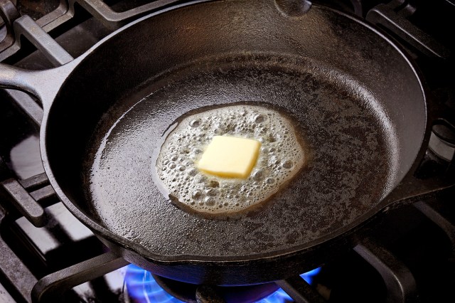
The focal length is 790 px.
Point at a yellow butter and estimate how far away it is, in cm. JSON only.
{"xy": [229, 156], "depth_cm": 53.5}
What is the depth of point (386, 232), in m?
0.541
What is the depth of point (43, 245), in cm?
55.5
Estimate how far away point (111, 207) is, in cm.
52.8
